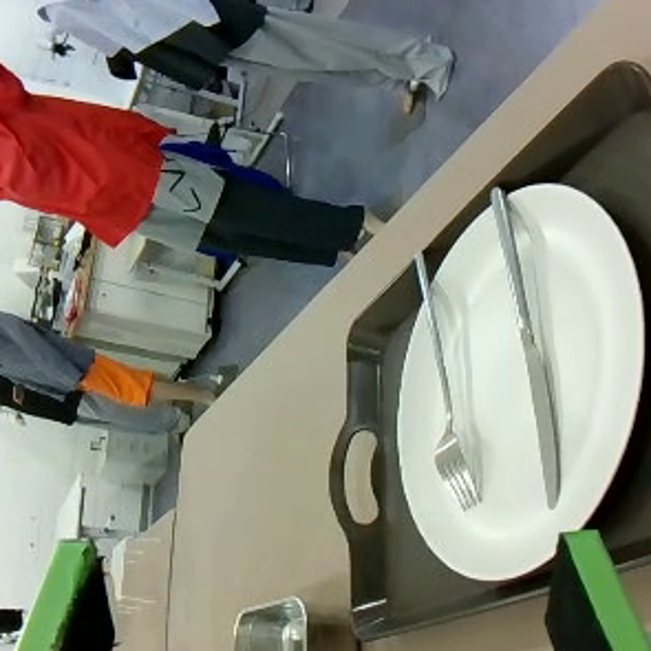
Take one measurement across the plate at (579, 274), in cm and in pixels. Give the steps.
Actual size ≈ 25.4 cm
Edge pixels: (477, 579), (564, 187)
Size in the image = √((564 - 477)² + (579 - 187)²) = 402 px
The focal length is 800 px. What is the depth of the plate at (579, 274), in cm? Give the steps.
Depth = focal length · actual size / size in the image = 800 · 25.4 / 402 = 50.5 cm
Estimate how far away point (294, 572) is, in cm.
80.8
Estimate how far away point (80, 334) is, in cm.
450.0
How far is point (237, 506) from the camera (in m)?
1.02
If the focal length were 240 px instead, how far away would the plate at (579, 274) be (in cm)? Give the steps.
Depth = focal length · actual size / size in the image = 240 · 25.4 / 402 = 15.2 cm
